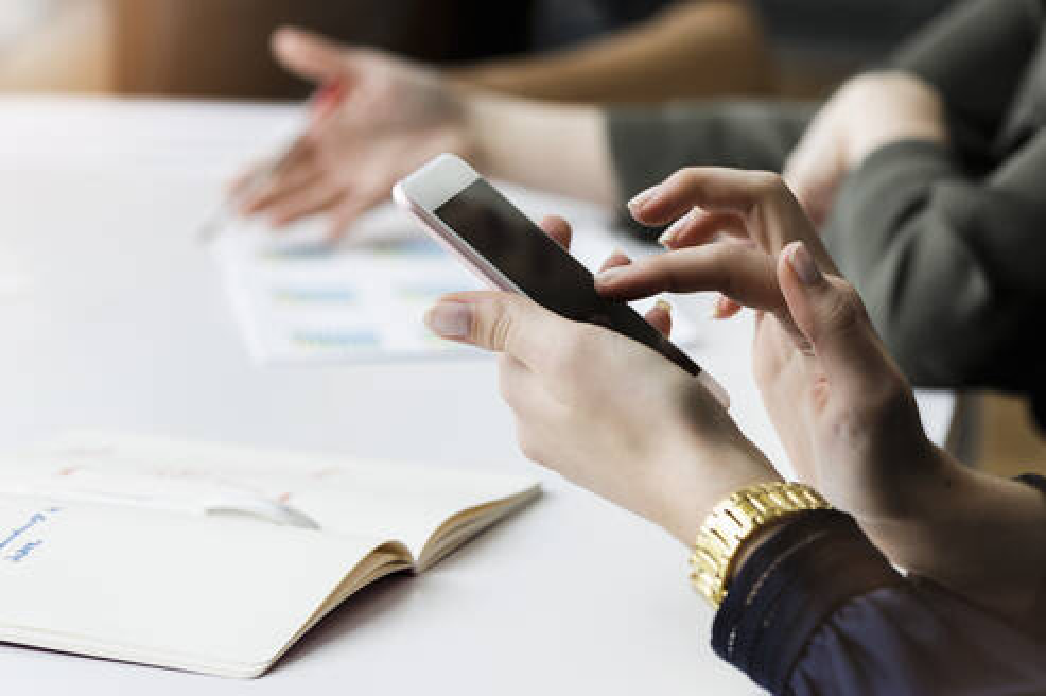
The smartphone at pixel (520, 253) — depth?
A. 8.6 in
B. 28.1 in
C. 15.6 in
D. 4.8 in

B. 28.1 in

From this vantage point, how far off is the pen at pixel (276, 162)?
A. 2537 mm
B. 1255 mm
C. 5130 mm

B. 1255 mm

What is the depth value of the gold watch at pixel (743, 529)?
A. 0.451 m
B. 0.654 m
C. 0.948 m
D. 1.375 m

B. 0.654 m

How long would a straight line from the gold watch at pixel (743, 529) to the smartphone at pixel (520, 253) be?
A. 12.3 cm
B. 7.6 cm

A. 12.3 cm

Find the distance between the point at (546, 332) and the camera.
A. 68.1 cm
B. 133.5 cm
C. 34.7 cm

A. 68.1 cm

